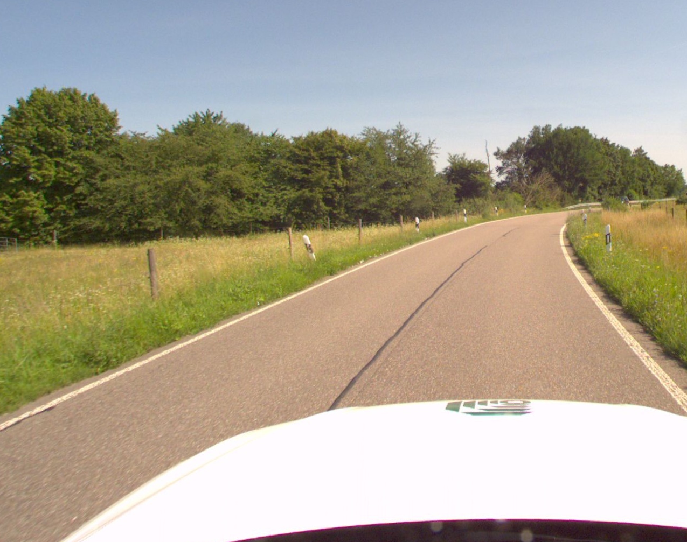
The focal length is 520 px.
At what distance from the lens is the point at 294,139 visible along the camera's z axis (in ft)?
177

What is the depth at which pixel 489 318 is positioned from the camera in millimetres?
6789

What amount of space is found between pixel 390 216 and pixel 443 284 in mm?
42283

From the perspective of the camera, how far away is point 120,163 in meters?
45.4

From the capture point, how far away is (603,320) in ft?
20.7

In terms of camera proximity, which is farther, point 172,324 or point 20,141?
point 20,141

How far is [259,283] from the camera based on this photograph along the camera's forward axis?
412 inches

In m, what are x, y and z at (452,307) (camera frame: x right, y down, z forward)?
(1.63, 0.55, 7.73)

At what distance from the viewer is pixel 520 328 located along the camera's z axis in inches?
247

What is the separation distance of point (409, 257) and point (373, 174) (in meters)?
35.1

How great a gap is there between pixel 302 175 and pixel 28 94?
67.7ft

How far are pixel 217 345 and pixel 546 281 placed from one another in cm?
595

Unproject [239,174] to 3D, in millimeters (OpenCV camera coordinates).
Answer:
(-8281, -8172, 47292)

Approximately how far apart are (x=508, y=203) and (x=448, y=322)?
171 ft

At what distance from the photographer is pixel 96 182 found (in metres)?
44.3

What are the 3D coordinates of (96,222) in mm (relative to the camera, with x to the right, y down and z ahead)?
(-17425, -3865, 44515)

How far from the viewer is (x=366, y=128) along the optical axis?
56.4 metres

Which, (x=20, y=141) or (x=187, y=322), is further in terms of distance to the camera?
(x=20, y=141)

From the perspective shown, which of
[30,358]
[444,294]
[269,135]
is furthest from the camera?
[269,135]

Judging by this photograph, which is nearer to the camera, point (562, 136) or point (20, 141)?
point (20, 141)

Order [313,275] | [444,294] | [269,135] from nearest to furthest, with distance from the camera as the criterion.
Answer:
1. [444,294]
2. [313,275]
3. [269,135]

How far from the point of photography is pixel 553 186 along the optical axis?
69034 millimetres

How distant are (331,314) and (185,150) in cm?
4155
